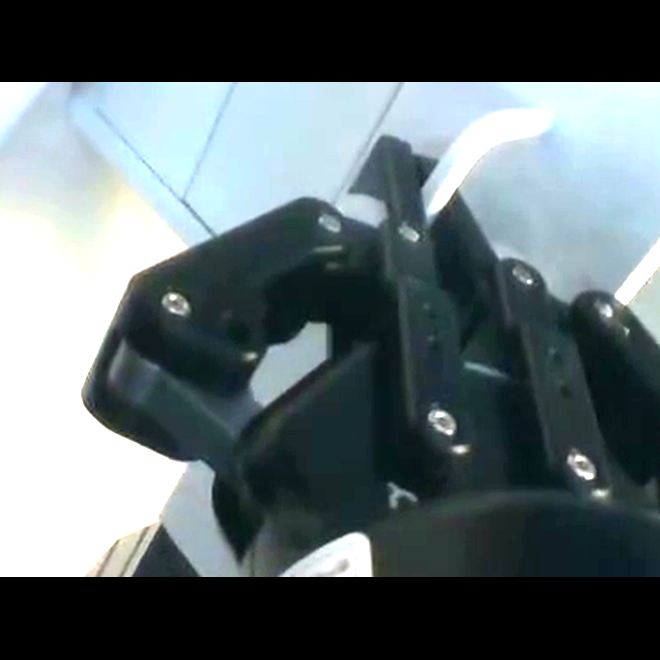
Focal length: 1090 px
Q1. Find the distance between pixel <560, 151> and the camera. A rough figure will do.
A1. 372 millimeters

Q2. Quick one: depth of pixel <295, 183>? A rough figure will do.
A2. 475 millimeters

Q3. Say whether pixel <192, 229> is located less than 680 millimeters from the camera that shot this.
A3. yep

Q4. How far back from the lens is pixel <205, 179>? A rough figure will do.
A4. 513 millimeters

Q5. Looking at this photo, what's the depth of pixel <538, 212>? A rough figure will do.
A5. 375 millimeters

